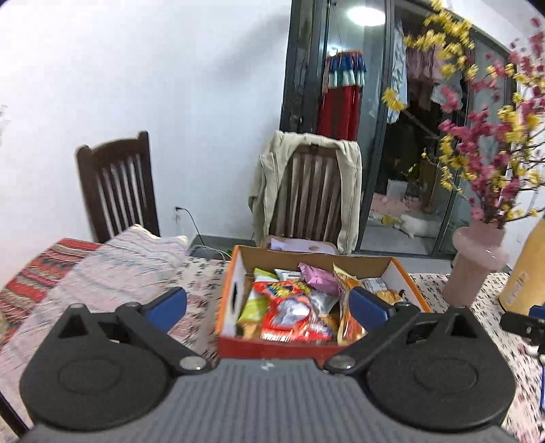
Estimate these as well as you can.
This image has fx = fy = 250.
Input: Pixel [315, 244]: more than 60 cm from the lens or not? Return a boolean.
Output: True
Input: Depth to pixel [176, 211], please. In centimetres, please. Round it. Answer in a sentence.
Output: Pixel [176, 211] has a depth from the camera of 144 cm.
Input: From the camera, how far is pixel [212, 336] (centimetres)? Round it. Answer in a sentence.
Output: The depth of pixel [212, 336] is 35 cm.
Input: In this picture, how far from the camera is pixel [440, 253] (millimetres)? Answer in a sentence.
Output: Looking through the camera, pixel [440, 253] is about 2105 mm away.
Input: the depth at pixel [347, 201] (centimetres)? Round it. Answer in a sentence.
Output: Pixel [347, 201] has a depth from the camera of 120 cm.
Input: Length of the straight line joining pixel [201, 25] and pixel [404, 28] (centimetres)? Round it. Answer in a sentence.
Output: The direct distance between pixel [201, 25] and pixel [404, 28] works out to 188 cm.
